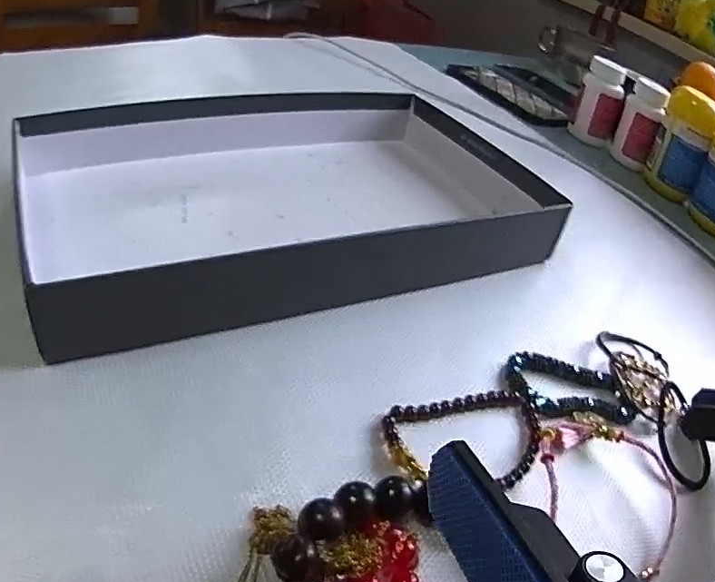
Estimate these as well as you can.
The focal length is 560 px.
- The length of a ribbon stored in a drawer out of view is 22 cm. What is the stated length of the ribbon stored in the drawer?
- The stated length of the ribbon is 22 cm.
- Of the two, the surface at (527, 546) and the surface at (555, 138), which one is farther back?
- The surface at (555, 138)
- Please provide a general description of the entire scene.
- A table with a white cover holds an empty dark-sided box, with several beaded and corded bracelets lying in front of it. Bottles with coloured labels stand along the right side, and part of a gripper is visible at the lower edge. Wooden furniture appears in the background.
- What distance separates the open dark box near (284, 300) from the surface at (129, 96)?
- 297 millimeters
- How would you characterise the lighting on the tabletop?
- The tabletop is brightly lit, with softer shading toward the lower left.
- Would the open dark box near (284, 300) be farther from the viewpoint than the surface at (563, 333)?
- No
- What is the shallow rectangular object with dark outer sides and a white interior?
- It is an open, empty box or box lid.
